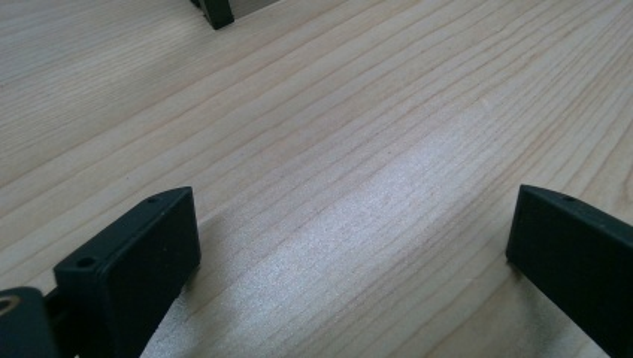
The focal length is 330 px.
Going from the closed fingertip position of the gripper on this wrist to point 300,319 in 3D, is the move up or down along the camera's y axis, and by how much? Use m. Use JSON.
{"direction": "down", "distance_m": 0.043}

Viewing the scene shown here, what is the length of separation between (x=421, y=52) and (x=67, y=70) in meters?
0.195

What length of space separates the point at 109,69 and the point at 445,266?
0.196m

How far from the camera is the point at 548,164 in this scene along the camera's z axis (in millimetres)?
143

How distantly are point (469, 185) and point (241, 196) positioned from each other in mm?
99

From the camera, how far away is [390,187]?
0.140 meters

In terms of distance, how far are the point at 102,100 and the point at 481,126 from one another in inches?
7.49

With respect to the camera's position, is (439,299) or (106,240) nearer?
(106,240)

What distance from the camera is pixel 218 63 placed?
6.93 inches

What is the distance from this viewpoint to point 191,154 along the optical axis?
0.493 feet

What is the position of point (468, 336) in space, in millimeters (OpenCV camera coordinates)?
(53, 55, 113)

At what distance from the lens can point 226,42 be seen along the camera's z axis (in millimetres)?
184

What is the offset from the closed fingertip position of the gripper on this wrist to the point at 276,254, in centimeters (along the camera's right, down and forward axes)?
(-2.5, 2.2, 1.5)

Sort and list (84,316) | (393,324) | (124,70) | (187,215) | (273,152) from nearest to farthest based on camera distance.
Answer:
1. (84,316)
2. (187,215)
3. (393,324)
4. (273,152)
5. (124,70)

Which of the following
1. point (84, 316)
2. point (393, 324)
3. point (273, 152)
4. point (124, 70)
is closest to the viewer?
point (84, 316)

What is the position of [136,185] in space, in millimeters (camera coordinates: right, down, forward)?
(-80, 3, 144)

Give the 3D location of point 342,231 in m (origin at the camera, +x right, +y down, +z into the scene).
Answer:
(0.010, 0.021, 0.132)

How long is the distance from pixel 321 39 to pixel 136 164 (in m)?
0.117

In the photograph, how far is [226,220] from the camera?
13.5cm

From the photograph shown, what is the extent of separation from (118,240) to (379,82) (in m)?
0.139

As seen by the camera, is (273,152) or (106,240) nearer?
(106,240)

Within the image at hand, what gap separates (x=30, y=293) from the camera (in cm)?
5.8

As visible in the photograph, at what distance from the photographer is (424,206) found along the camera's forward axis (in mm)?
136

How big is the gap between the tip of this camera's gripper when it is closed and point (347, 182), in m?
0.029

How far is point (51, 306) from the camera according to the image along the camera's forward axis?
0.059m

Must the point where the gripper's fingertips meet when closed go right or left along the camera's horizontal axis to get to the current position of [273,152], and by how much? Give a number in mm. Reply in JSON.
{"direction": "left", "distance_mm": 29}

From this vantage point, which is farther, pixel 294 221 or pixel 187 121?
pixel 187 121
